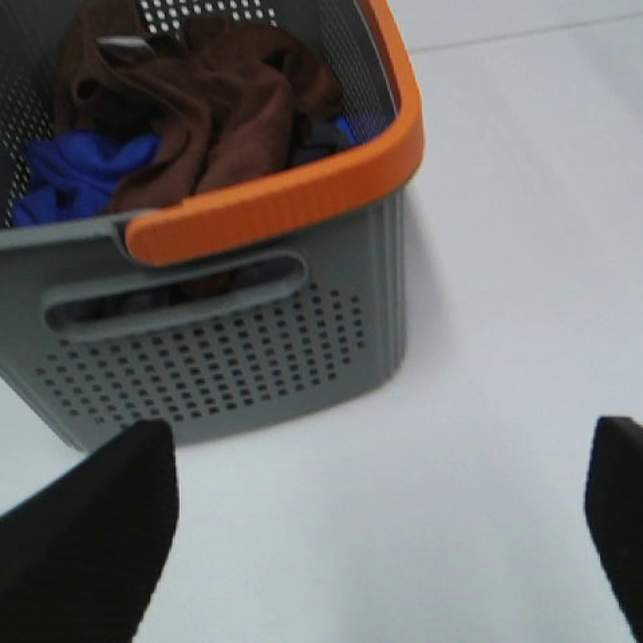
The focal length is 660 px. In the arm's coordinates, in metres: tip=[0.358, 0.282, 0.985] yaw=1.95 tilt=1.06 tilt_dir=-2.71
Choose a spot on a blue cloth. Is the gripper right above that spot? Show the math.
Blue cloth: at (77, 176)
Where the gripper would land: below the picture
Error right in the picture ≈ -0.221 m
Error up in the picture ≈ 0.300 m
Picture right, in the arm's axes = (cos(yaw), sin(yaw)) = (cos(1.95), sin(1.95)) = (-0.370, 0.929)
Picture up, in the arm's axes = (-sin(yaw), cos(yaw)) = (-0.929, -0.370)
Move = error right × picture right + error up × picture up = -0.221 × (-0.370, 0.929) + 0.300 × (-0.929, -0.370) = (-0.197, -0.316) m
New position = tip + move = (0.358, 0.282) + (-0.197, -0.316) = (0.161, -0.034) m
Length of the move = √((-0.197)² + (-0.316)²) = 0.372 m
Lined up (within 0.02 m)? 0.372 ≥ 0.02, so no
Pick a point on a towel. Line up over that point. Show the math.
Towel: at (210, 109)
Where the gripper would land: below the picture
Error right in the picture ≈ -0.131 m
Error up in the picture ≈ 0.348 m
Picture right, in the arm's axes = (cos(yaw), sin(yaw)) = (cos(1.95), sin(1.95)) = (-0.370, 0.929)
Picture up, in the arm's axes = (-sin(yaw), cos(yaw)) = (-0.929, -0.370)
Move = error right × picture right + error up × picture up = -0.131 × (-0.370, 0.929) + 0.348 × (-0.929, -0.370) = (-0.275, -0.250) m
New position = tip + move = (0.358, 0.282) + (-0.275, -0.250) = (0.083, 0.032) m
Length of the move = √((-0.275)² + (-0.250)²) = 0.372 m
Already lined up (within 0.02 m)? 0.372 ≥ 0.02, so no
